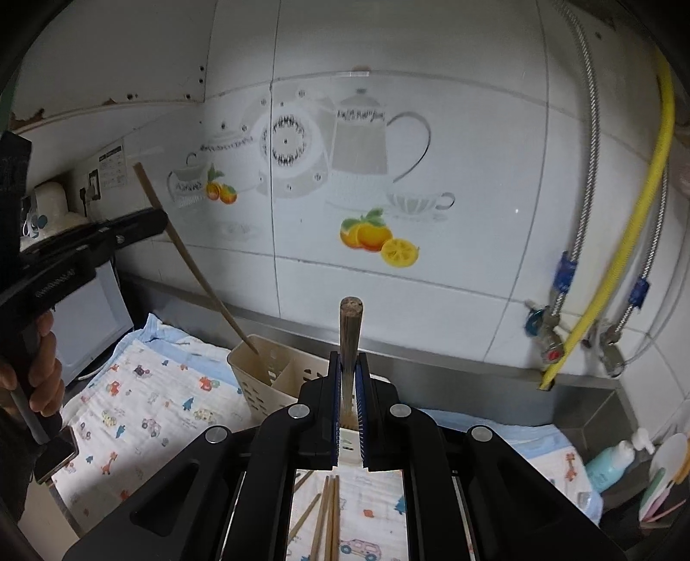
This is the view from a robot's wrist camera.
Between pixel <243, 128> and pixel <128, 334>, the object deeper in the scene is pixel <128, 334>.
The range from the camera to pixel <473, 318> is 32.7 cm.
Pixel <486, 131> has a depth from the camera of 21.4 cm.
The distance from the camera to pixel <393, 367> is 37.3 cm.
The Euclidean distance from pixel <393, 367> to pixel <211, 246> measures 35.3 cm.
